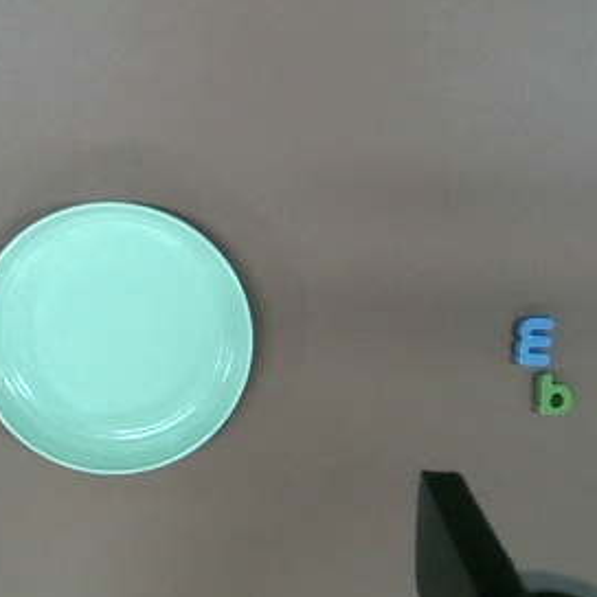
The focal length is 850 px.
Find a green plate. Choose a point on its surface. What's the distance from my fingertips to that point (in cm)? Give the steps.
Where the fingertips would meet: at (166, 519), depth ≈ 16.4 cm
Green plate: at (113, 319), depth ≈ 62.4 cm
Ahead = object depth - fingertip depth = 62.4 - 16.4 = 46.0 cm
Right of the fingertips ≈ -6.8 cm
Down from the fingertips ≈ 2.7 cm
Straight-line distance = √(ahead² + right² + down²) = √(46.0² + (-6.8)² + 2.7²) = 46.6 cm
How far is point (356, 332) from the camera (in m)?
0.63
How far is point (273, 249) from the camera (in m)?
0.62
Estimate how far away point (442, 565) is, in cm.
13.4
